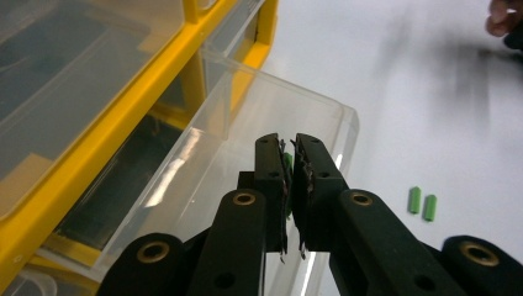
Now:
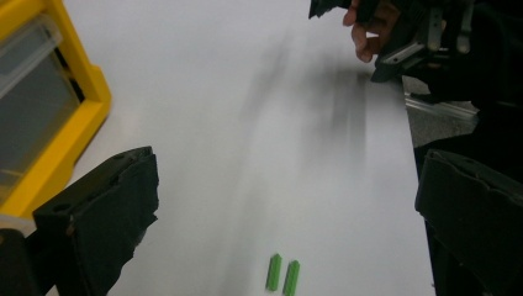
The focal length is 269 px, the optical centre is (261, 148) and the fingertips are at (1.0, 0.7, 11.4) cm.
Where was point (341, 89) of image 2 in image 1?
[462, 62]
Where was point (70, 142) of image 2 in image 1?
[250, 73]
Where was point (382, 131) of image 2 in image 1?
[507, 104]
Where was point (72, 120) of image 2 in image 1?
[249, 56]
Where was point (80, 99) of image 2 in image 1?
[254, 40]
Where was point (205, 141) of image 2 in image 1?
[344, 90]
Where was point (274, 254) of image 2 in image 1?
[414, 187]
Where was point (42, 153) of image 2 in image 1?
[233, 78]
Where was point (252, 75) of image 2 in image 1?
[378, 41]
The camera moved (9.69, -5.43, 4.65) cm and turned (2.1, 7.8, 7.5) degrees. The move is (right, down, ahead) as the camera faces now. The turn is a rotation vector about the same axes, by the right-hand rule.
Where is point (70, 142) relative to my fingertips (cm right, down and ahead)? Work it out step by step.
In image 1: (250, 73)
Lens distortion: small
Corrected for the turn = (250, 73) rotated by (-2.1, -7.8, -7.5) degrees = (204, 87)
Disparity in x = 204 − 70 = 134 px
Pixels from centre = 204 − 261 = -57 px
Depth = (focal length × move right − pixels from centre × move ahead) ÷ disparity = (269 × 9.69 − (-57) × 4.65) ÷ 134 = (2606.61 − (-265.05)) ÷ 134 = 2871.66 ÷ 134 = 21.4 cm
Right of the camera = (x − centre x) × depth ÷ focal length = (70 − 261) × 21.4 ÷ 269 = -15.2 cm
Down from the camera = (y − centre y) × depth ÷ focal length = (142 − 148) × 21.4 ÷ 269 = -0.5 cm
Offset = (right, down, depth) − fingertips = (-15.2, -0.5, 21.4) − (1.0, 0.7, 11.4) = (-16.2, -1.2, 10.0) cm
Between the fingers? no
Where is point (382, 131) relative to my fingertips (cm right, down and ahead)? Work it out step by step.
In image 1: (507, 104)
Lens distortion: small
Corrected for the turn = (507, 104) rotated by (-2.1, -7.8, -7.5) degrees = (440, 92)
Disparity in x = 440 − 382 = 58 px
Pixels from centre = 440 − 261 = 179 px
Depth = (focal length × move right − pixels from centre × move ahead) ÷ disparity = (269 × 9.69 − 179 × 4.65) ÷ 58 = (2606.61 − 832.35) ÷ 58 = 1774.26 ÷ 58 = 30.6 cm
Right of the camera = (x − centre x) × depth ÷ focal length = (382 − 261) × 30.6 ÷ 269 = 13.8 cm
Down from the camera = (y − centre y) × depth ÷ focal length = (131 − 148) × 30.6 ÷ 269 = -1.9 cm
Offset = (right, down, depth) − fingertips = (13.8, -1.9, 30.6) − (1.0, 0.7, 11.4) = (12.8, -2.6, 19.2) cm
Between the fingers? no
